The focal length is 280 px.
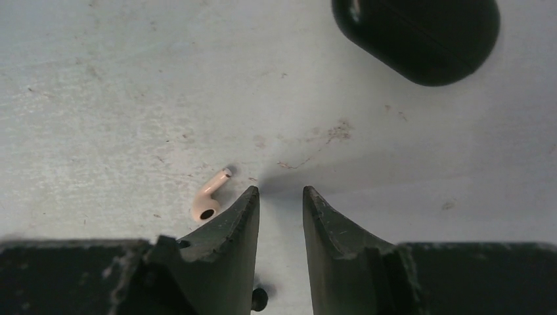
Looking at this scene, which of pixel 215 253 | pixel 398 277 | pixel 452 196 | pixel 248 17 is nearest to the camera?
pixel 398 277

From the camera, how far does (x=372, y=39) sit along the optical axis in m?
0.11

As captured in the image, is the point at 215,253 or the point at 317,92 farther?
the point at 317,92

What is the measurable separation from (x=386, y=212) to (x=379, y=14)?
99mm

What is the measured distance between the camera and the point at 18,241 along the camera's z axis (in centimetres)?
17.2

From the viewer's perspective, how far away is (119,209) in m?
0.16

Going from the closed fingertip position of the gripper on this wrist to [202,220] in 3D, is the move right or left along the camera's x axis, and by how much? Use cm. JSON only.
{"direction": "left", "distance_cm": 4.3}

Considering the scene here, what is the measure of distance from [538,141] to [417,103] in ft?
0.20

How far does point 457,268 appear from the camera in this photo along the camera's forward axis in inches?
1.26

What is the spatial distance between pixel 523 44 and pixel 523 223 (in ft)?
0.30

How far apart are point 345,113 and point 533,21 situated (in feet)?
0.28

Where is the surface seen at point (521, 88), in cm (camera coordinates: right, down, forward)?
(11.0, -3.2, 12.8)

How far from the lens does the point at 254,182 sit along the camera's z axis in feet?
0.50

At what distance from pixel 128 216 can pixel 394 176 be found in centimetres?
15.2

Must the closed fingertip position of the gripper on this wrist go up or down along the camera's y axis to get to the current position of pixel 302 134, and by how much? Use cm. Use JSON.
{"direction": "up", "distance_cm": 3.0}

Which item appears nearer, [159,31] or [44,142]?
[159,31]

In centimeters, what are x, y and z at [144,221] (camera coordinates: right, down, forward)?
(-8.1, 3.8, 16.6)

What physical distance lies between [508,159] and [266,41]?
0.431 feet

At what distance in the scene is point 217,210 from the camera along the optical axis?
15.9 cm

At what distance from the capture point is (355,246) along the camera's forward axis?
7.3 cm

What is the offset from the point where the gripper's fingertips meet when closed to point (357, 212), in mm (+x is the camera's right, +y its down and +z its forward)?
(43, 12, 5)

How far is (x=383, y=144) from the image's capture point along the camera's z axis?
141 millimetres

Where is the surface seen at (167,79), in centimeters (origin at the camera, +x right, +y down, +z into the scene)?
(-5.5, -3.8, 13.7)

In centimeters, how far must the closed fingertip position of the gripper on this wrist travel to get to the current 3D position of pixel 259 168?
1.6

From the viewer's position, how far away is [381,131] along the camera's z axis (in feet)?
0.46

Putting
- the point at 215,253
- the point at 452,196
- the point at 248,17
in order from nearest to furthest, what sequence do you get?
the point at 215,253, the point at 248,17, the point at 452,196

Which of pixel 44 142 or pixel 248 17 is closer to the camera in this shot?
pixel 248 17
